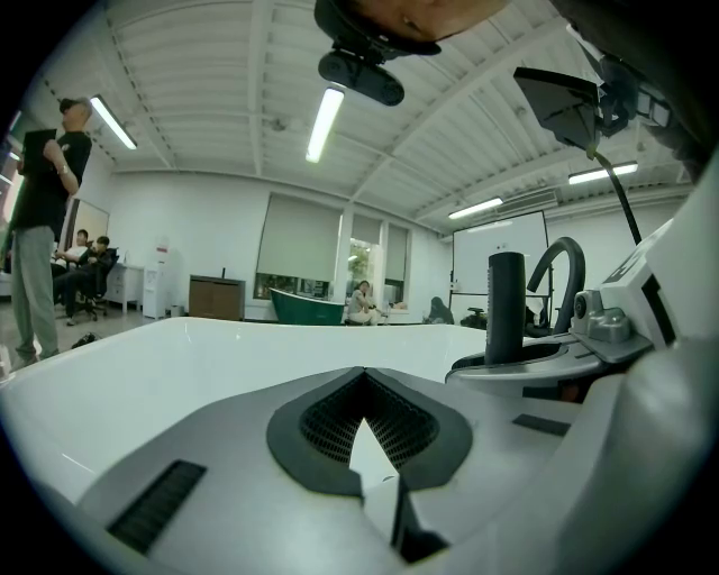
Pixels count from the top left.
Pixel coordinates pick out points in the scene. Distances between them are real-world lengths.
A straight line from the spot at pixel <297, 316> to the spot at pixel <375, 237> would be 8.0 ft long.
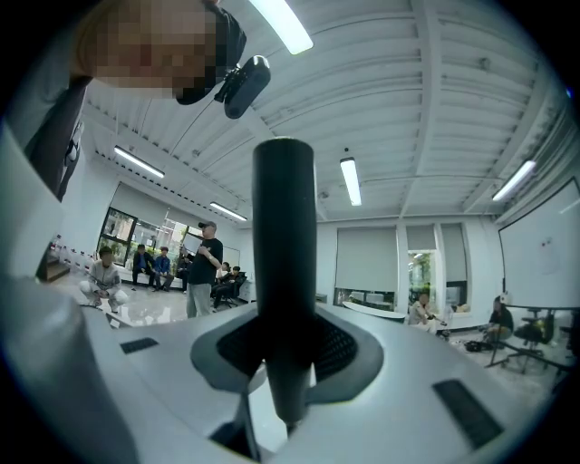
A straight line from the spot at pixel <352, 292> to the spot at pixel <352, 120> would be 10.8 ft long.
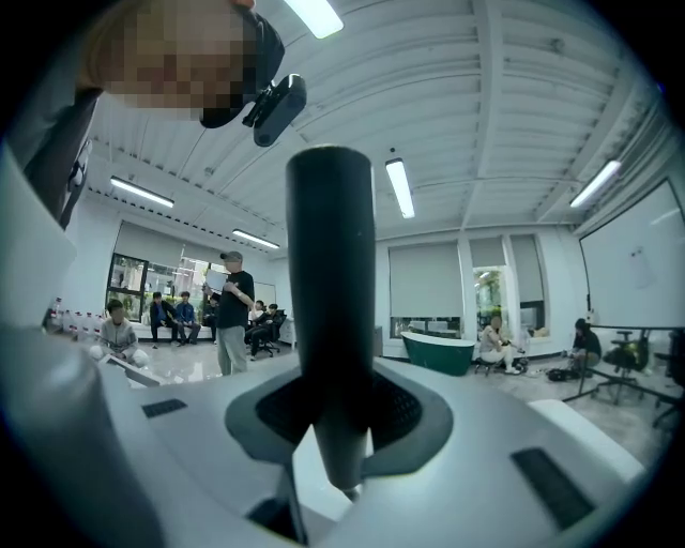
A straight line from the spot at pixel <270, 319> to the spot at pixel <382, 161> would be 11.5 ft long.
